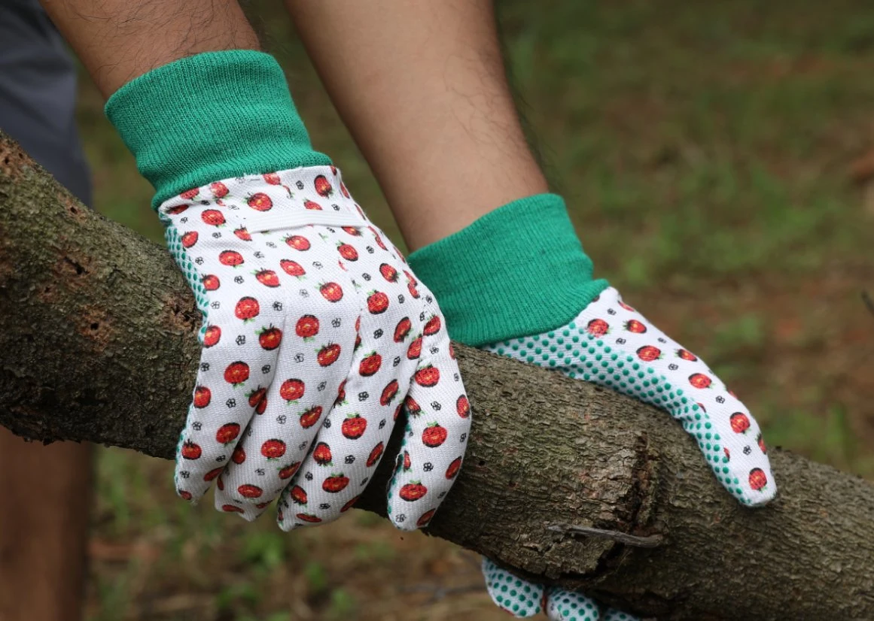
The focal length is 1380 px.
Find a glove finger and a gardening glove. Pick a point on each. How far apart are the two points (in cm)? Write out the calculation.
Glove finger: pixel (288, 410), depth ≈ 56.6 cm
Gardening glove: pixel (289, 310), depth ≈ 55.9 cm
Gap across the image ≈ 4.1 cm
Depth gap = 56.6 − 55.9 = 0.7 cm
Distance = √(gap across the image² + depth gap²) = √(4.1² + 0.7²) = 4.2 cm
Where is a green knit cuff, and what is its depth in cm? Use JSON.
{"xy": [211, 122], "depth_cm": 59.7}
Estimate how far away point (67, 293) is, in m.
0.55
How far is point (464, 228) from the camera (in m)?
0.69
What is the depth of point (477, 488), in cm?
62.1
